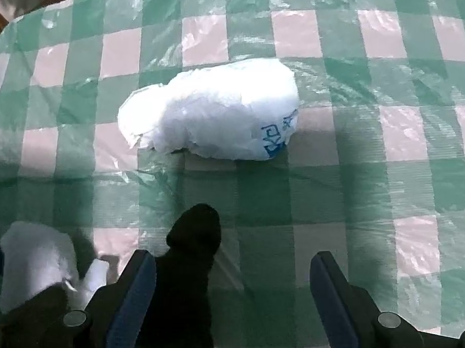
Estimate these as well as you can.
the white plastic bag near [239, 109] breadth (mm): 46
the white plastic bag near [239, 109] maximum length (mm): 92
